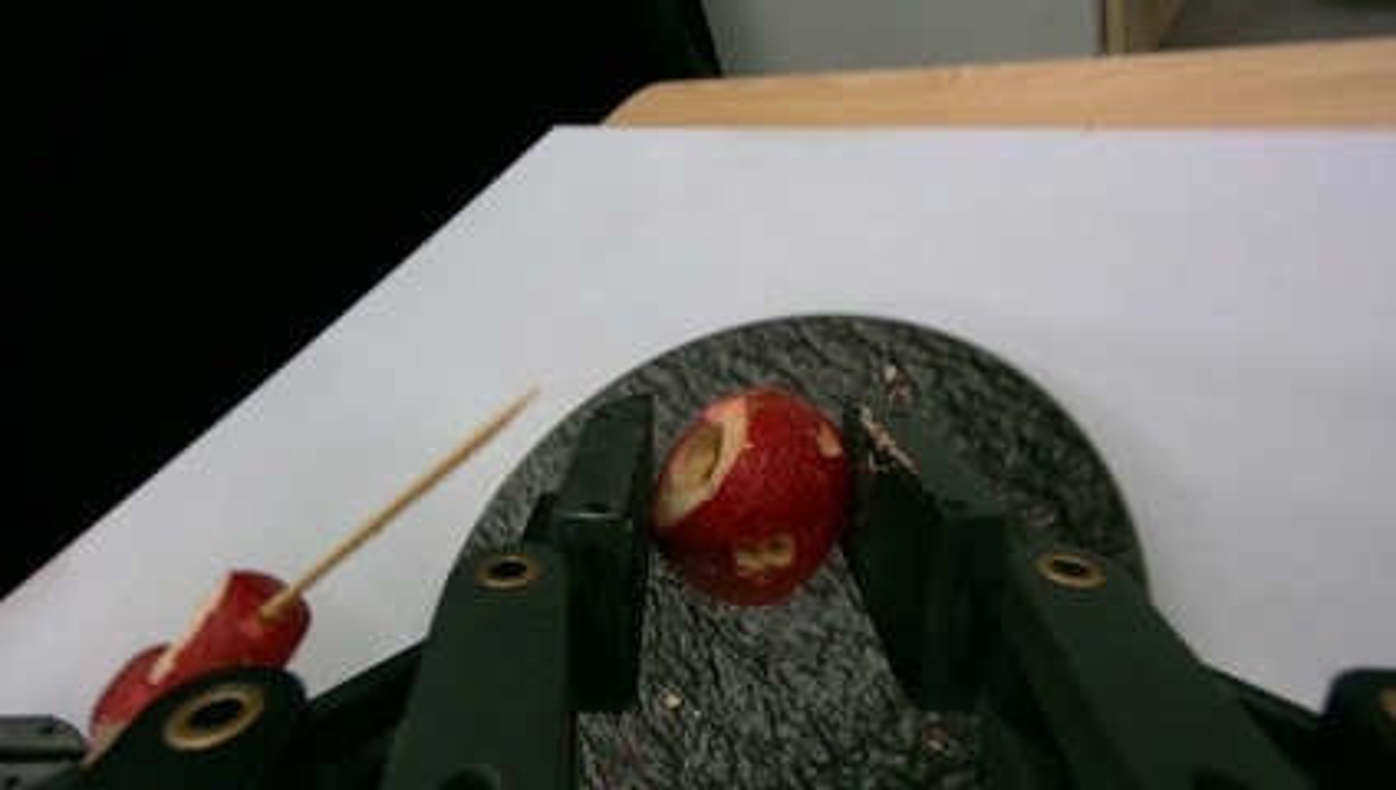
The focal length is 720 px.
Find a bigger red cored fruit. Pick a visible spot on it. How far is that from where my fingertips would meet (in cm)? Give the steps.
Where the fingertips would meet: at (753, 436), depth ≈ 11.2 cm
Bigger red cored fruit: at (752, 492), depth ≈ 8.8 cm
Forward = object depth - fingertip depth = 8.8 - 11.2 = -2.4 cm
Right of the fingertips ≈ -0.2 cm
Down from the fingertips ≈ 0.5 cm
Distance = √(forward² + right² + down²) = √((-2.4)² + (-0.2)² + 0.5²) = 2.5 cm
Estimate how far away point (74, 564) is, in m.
0.433
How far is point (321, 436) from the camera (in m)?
0.409
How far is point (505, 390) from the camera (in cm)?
36.0
